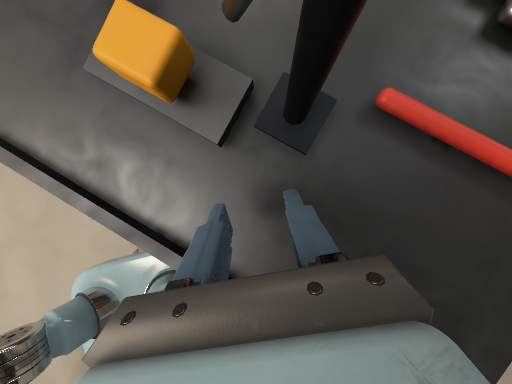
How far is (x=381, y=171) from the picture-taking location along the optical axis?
180 millimetres

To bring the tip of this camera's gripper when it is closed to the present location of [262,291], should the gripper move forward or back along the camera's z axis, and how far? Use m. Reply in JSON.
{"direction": "back", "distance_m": 0.095}

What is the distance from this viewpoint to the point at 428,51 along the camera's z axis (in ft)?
0.572

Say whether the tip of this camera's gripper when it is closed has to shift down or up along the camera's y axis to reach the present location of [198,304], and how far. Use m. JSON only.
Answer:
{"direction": "down", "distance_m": 0.020}

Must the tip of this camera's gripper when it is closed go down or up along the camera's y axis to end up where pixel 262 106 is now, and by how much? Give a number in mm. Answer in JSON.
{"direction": "up", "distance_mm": 104}

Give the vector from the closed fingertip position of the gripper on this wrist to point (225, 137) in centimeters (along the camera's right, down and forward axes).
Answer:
(-3.2, -7.2, 3.5)

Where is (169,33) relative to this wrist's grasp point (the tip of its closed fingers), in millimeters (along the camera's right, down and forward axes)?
(-65, -133, -18)

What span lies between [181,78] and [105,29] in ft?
0.192

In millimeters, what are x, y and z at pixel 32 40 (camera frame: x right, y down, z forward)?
(-251, -170, 205)

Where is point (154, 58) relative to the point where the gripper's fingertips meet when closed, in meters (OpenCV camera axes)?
(-0.077, -0.116, -0.016)

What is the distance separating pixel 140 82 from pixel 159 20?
0.046 m

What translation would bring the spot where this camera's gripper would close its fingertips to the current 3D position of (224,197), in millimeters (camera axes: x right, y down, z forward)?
(-34, -10, 40)

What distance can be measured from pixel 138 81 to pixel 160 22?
0.149ft

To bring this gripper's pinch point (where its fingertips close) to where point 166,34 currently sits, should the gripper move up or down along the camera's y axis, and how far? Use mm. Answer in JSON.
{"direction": "up", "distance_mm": 133}

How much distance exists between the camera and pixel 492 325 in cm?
17.6

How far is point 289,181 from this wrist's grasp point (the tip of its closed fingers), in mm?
55

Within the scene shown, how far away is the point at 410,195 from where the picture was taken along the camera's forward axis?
0.179 meters

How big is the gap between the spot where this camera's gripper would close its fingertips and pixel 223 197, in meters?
0.054

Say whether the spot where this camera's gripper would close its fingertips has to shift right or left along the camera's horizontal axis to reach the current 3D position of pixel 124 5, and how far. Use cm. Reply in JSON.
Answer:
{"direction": "left", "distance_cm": 10.0}

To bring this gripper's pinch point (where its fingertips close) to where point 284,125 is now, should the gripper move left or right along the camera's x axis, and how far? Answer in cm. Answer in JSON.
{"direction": "right", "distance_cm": 2.8}
